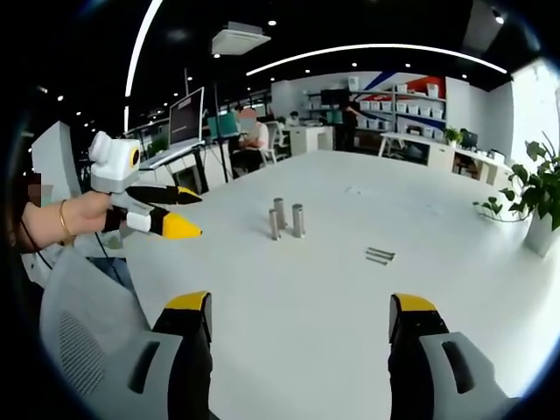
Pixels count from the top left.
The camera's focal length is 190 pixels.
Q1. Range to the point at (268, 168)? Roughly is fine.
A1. 0.84m

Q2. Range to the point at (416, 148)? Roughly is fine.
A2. 3.69m

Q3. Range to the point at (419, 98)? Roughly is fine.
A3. 3.46m

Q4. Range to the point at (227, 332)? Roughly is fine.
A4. 0.19m

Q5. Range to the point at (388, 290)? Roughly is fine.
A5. 0.23m

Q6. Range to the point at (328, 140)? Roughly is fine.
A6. 3.92m

